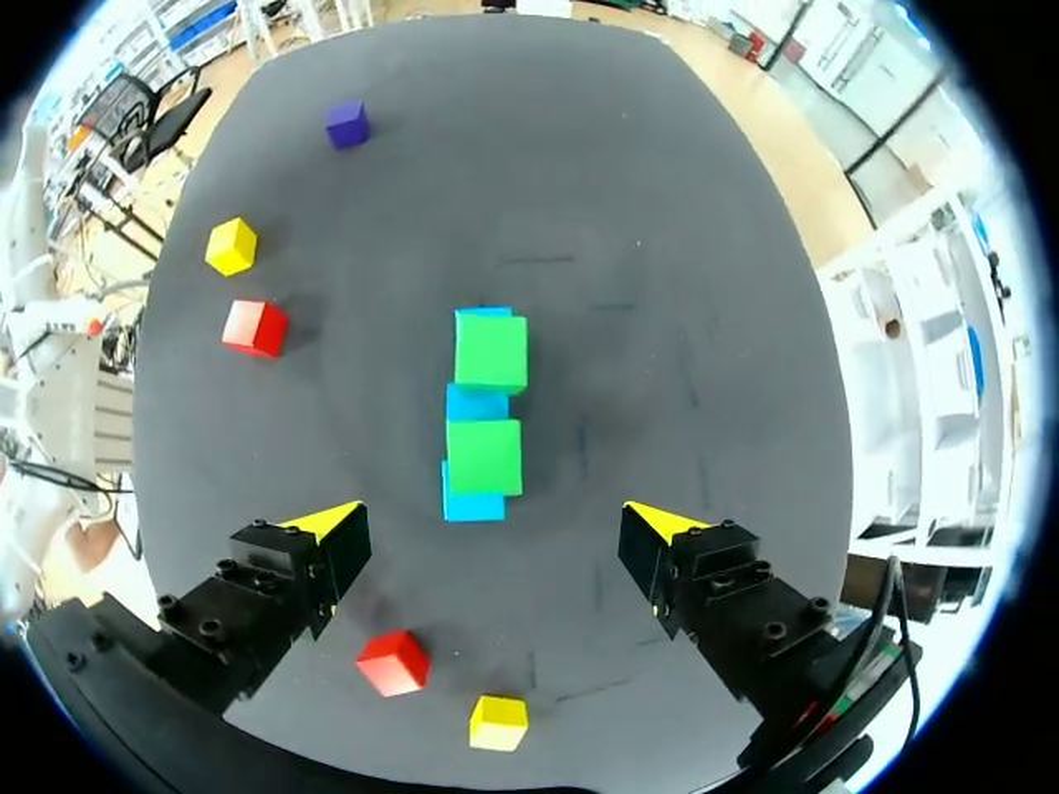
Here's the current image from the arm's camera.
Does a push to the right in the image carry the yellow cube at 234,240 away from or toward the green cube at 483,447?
toward
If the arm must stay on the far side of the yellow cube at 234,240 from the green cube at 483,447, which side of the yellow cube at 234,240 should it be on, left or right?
left
